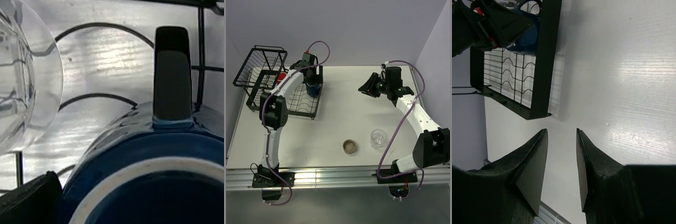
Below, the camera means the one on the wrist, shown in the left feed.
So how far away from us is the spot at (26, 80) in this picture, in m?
approximately 0.177 meters
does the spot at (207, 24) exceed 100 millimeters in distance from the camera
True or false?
true
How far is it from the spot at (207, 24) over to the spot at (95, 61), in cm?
approximately 5.9 centimeters
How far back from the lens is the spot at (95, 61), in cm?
approximately 20.9 centimeters
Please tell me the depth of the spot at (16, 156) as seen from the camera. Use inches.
approximately 9.2 inches
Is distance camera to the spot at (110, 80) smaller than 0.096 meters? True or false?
false
